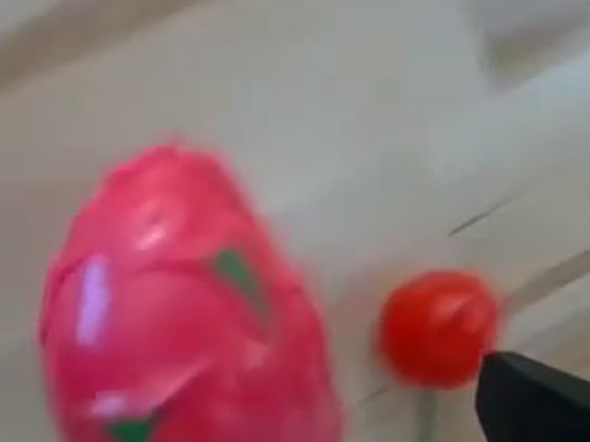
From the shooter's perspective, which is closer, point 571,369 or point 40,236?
point 40,236

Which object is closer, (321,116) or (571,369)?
(321,116)

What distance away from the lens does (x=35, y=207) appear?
128 mm

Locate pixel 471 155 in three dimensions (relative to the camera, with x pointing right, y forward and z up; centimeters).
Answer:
(3.7, 16.2, 1.4)

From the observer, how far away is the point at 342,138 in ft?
0.49

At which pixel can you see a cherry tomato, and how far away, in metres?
(436, 327), 0.140 metres

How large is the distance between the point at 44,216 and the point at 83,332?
0.130ft

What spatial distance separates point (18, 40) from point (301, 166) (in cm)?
6.1

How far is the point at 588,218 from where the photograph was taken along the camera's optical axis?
17.3 centimetres

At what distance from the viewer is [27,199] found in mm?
128

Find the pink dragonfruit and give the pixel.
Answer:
(183,390)

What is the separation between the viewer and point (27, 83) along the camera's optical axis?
0.13 m

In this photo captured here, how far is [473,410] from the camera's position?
16.3 cm

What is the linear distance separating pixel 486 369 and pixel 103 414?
2.29 inches

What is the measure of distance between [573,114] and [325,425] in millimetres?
98

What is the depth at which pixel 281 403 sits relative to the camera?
0.10 metres

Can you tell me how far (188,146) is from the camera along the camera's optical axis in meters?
0.14

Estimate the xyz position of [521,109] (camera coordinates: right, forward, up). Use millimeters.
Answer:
(48, 166, 24)

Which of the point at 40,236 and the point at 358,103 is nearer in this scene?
the point at 40,236
